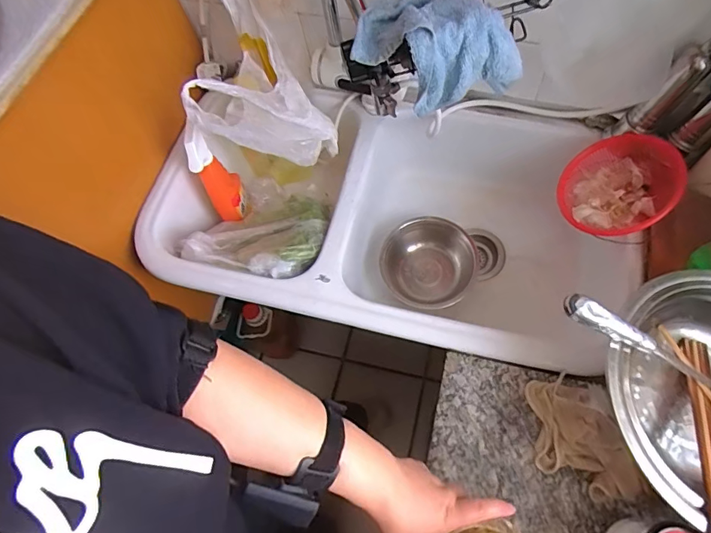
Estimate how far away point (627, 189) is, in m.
0.651
